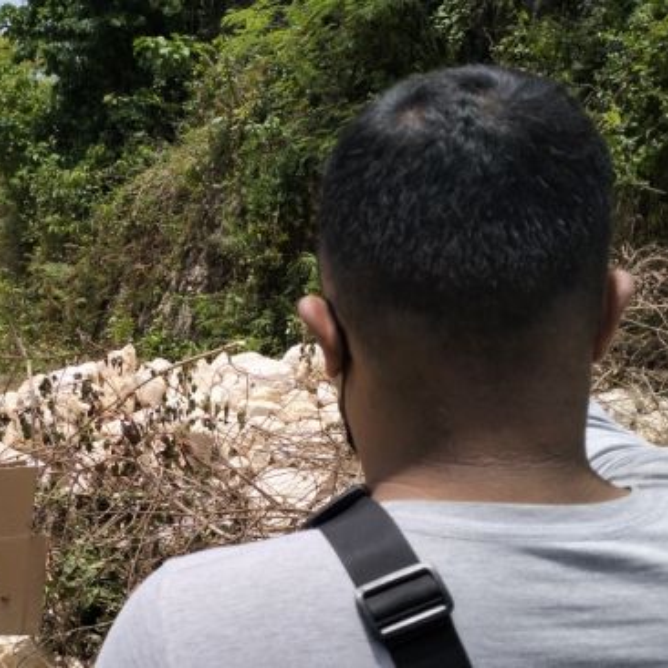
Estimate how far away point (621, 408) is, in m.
3.928
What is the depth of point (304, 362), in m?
4.504
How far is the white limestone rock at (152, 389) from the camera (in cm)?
432.8
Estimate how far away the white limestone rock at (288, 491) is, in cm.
319.9
